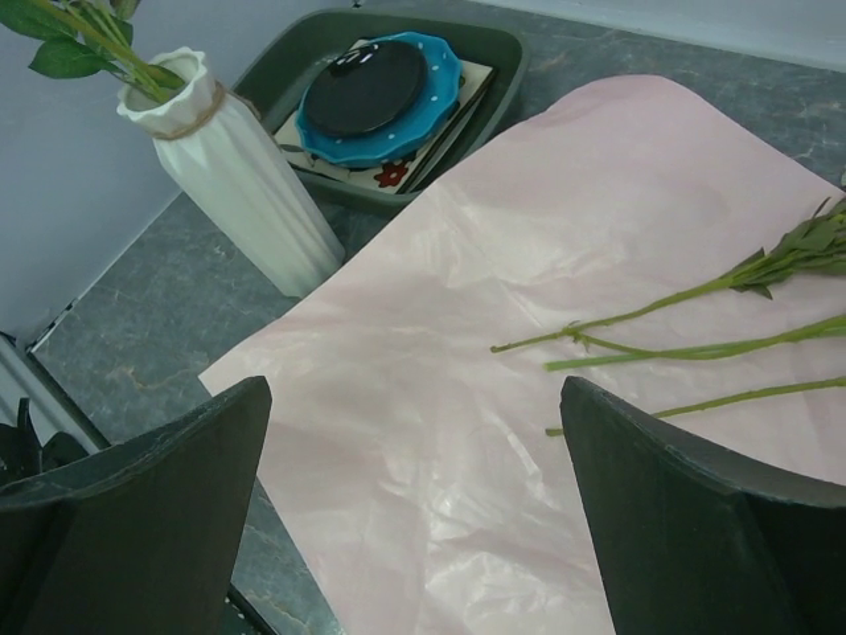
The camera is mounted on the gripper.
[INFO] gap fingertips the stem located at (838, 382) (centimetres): 38
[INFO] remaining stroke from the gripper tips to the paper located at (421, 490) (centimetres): 8
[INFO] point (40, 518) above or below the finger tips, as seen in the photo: below
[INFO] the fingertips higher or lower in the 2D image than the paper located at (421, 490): higher
